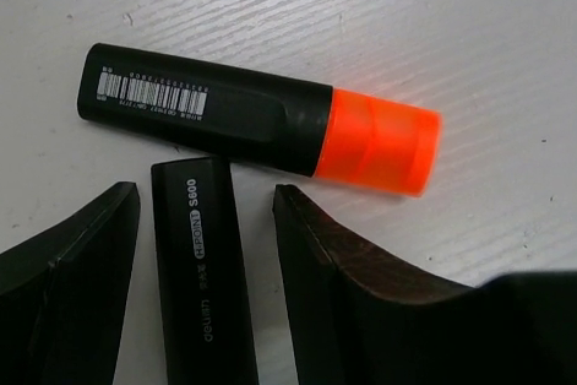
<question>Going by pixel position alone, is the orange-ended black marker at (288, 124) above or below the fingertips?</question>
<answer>Above.</answer>
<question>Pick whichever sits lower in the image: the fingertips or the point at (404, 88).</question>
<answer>The fingertips.</answer>
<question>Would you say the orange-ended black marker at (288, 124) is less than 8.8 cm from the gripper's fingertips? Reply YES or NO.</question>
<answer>YES.</answer>
